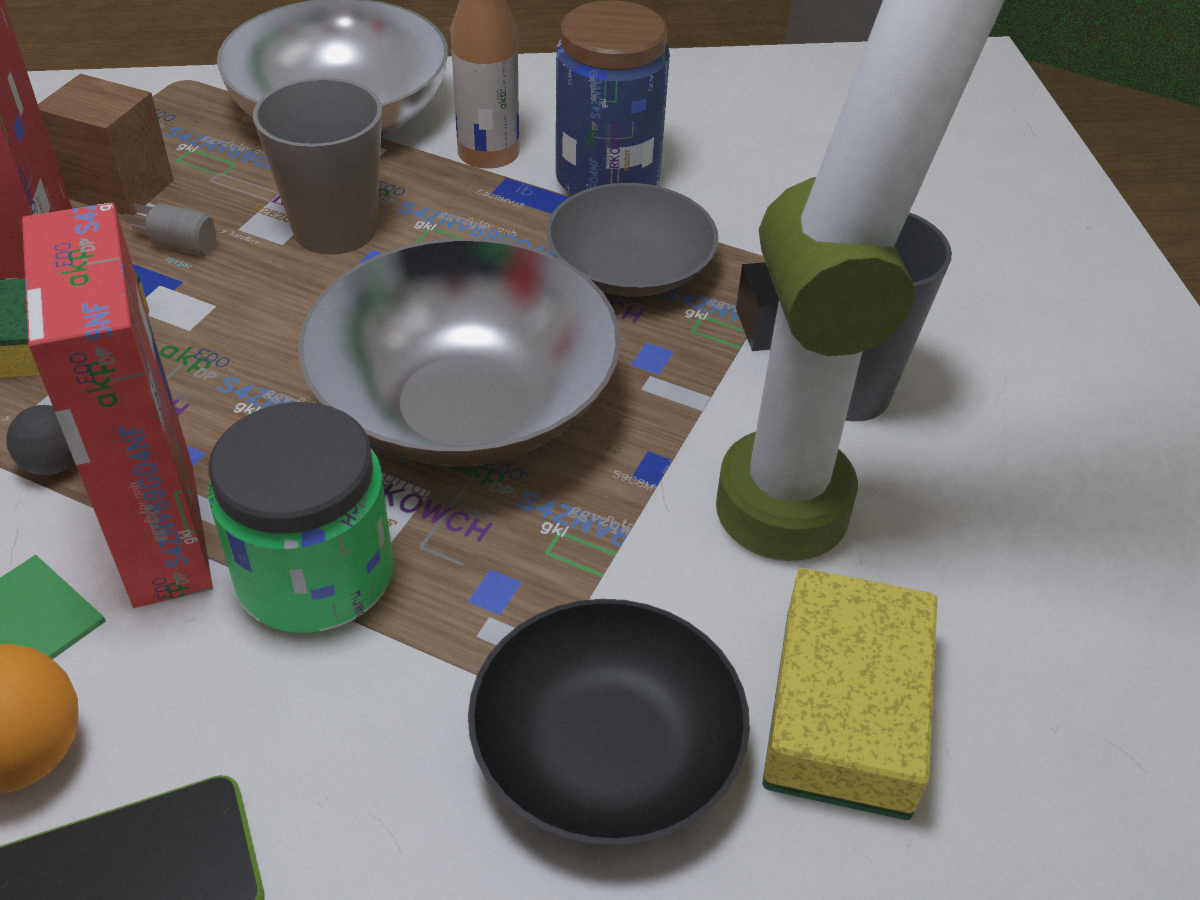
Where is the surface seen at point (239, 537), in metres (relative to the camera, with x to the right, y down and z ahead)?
(-0.172, 0.042, 0.596)

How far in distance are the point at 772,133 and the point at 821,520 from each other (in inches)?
17.02

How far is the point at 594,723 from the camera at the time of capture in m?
0.61

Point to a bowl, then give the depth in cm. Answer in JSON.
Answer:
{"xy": [608, 721], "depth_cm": 61.5}

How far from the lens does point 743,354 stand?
81.1 centimetres

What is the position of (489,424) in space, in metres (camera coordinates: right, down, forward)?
(-0.066, -0.015, 0.753)

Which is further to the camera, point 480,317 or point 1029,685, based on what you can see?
point 480,317

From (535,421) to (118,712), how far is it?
282mm

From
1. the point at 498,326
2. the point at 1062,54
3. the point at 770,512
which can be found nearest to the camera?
the point at 770,512

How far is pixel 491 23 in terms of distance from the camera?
34.19 inches

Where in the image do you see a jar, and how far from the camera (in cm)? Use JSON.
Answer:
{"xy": [610, 95], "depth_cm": 84.6}

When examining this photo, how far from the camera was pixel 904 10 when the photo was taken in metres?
0.49

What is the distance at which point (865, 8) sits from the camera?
244.1cm

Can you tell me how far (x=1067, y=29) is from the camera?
9.405 feet

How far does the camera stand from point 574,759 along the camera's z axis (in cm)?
60.0

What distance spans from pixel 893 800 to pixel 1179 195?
7.795 ft

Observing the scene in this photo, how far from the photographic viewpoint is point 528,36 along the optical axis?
295.5 cm

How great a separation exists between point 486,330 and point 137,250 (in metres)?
0.26

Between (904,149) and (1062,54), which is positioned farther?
(1062,54)
